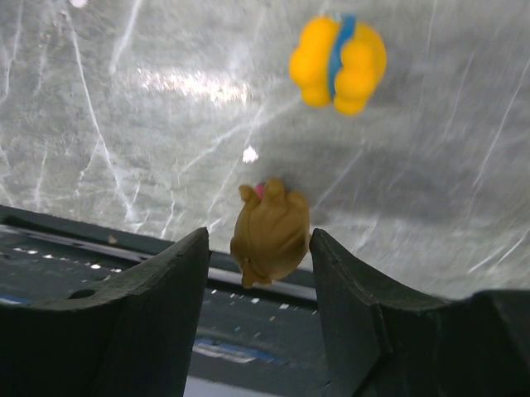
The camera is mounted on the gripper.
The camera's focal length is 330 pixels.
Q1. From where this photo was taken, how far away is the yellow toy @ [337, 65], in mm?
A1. 101 mm.

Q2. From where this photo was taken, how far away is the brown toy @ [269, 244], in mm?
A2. 145 mm.

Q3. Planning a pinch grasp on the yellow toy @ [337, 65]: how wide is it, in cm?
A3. 2.8 cm.

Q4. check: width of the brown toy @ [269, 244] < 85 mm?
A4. Yes.

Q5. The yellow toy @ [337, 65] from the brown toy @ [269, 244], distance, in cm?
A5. 7.9 cm.

